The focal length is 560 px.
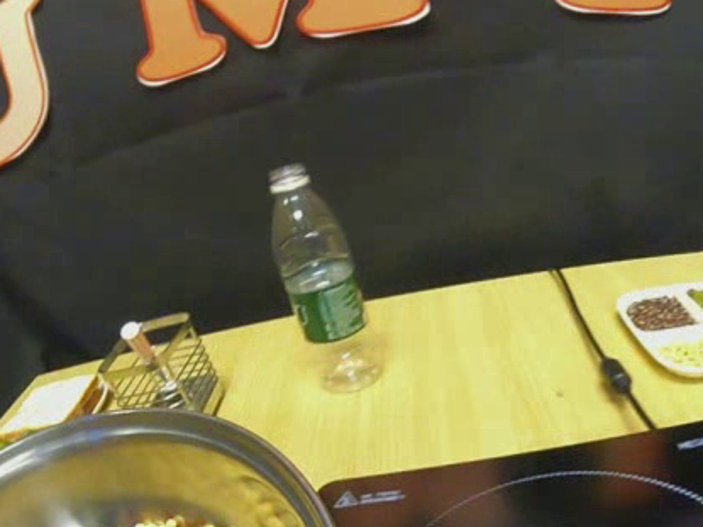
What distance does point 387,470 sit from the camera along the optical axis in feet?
1.189

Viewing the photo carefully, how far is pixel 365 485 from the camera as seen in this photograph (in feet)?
0.949

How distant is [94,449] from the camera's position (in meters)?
0.235

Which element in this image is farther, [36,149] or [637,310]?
[36,149]

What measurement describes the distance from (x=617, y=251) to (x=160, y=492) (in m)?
0.645

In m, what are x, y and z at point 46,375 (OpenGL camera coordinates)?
(-0.508, -0.173, -0.781)

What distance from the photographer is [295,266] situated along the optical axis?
0.456m

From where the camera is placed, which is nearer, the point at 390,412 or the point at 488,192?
the point at 390,412

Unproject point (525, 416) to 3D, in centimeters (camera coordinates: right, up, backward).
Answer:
(13.3, -12.7, -38.0)

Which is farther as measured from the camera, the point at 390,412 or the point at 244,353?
the point at 244,353

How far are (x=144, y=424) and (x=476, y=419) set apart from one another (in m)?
0.261

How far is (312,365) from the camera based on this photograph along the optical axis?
55.5cm

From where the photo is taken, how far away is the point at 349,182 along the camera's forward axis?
677mm

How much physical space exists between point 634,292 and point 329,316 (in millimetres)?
311

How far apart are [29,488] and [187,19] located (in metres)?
0.630

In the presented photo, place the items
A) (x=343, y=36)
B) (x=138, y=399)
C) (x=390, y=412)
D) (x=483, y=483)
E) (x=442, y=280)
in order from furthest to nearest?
(x=442, y=280)
(x=343, y=36)
(x=138, y=399)
(x=390, y=412)
(x=483, y=483)

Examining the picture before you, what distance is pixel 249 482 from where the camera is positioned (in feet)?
0.638

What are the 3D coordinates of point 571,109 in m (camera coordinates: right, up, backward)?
(0.258, 0.231, -0.612)

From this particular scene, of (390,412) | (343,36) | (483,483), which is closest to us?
(483,483)

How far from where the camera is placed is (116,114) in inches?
26.21

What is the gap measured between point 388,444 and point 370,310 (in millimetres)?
279

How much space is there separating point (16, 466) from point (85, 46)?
64.9 centimetres

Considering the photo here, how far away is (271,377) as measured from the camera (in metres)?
0.553
